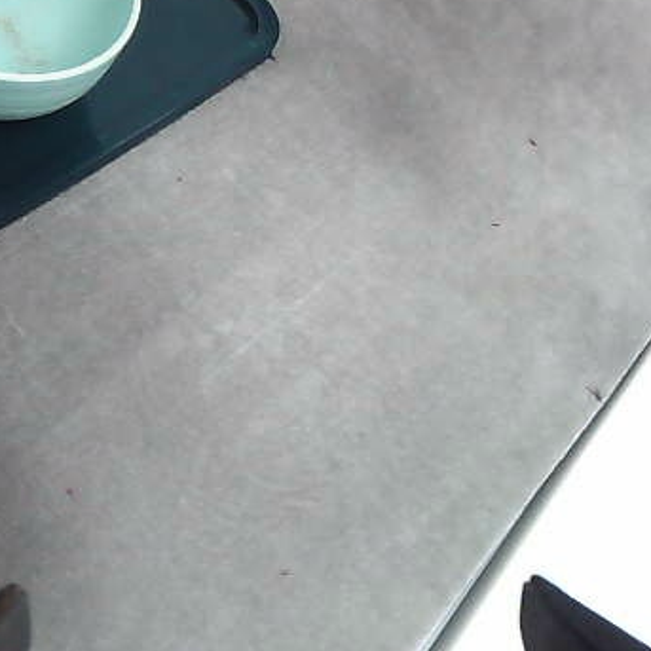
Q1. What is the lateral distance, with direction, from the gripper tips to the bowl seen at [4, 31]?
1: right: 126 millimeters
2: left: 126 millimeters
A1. 2

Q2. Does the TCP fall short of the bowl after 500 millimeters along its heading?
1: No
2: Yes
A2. 1

